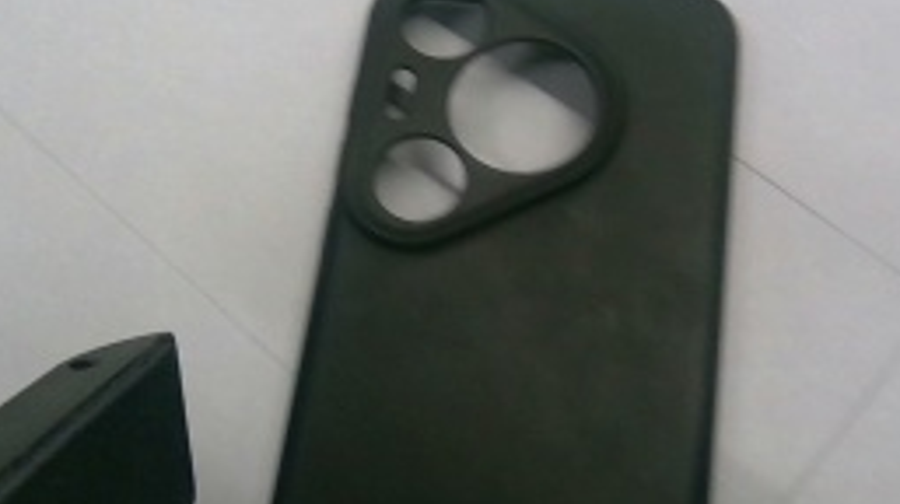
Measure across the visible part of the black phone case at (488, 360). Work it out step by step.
Real size: about 7.6 cm
Opposite edges: (305, 348), (714, 377)
Size in pixels = sqrt((714 - 305)^2 + (377 - 348)^2) = 410 px
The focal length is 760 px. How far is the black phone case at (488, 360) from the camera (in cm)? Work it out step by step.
Depth = focal length * real size / size in pixels = 760 * 7.6 / 410 = 14.1 cm
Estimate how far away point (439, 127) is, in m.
0.151
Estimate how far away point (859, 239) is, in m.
0.152
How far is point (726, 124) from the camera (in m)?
0.150
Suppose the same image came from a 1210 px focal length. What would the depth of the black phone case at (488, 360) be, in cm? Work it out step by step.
Depth = focal length * real size / size in pixels = 1210 * 7.6 / 410 = 22.4 cm
